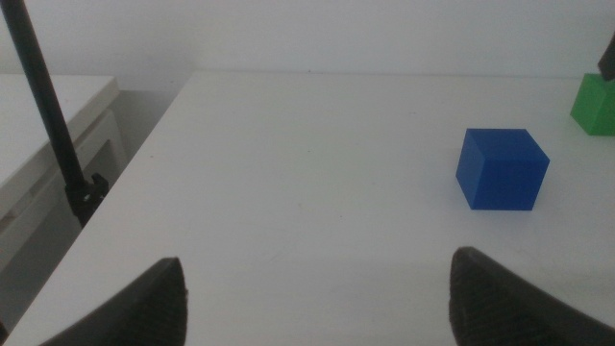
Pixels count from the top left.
To line up with the blue cube, the gripper must shift right.
The axial distance from the jaws to the blue cube is 213mm.
